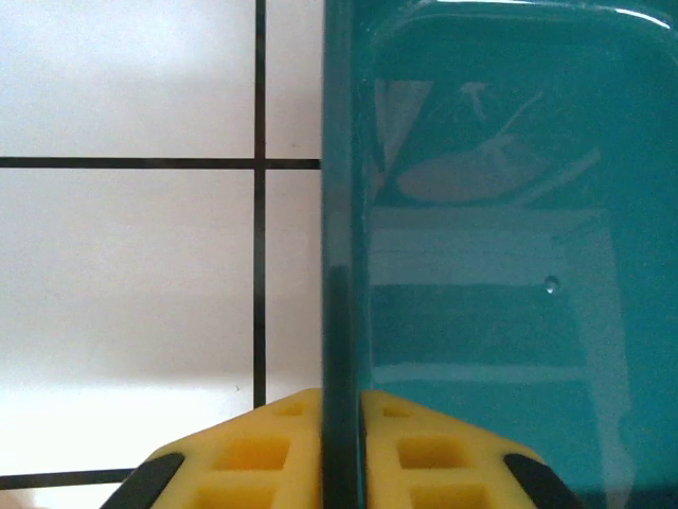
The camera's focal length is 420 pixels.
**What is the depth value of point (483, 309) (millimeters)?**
141 mm.

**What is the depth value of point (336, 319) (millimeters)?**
89 mm.

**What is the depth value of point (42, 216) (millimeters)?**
138 mm.

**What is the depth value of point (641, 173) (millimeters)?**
157 mm.

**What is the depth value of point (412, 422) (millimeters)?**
74 mm.

